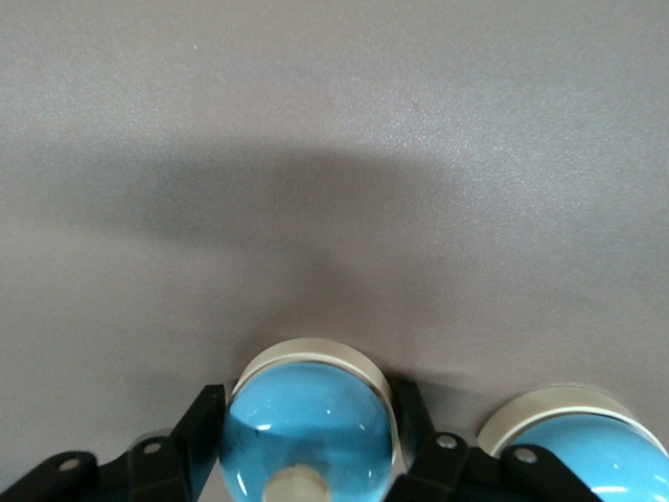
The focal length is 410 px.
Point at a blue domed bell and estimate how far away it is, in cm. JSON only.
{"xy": [307, 435], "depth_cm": 11.7}
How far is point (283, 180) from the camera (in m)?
0.139
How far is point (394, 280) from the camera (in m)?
0.141
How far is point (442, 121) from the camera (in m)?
0.130
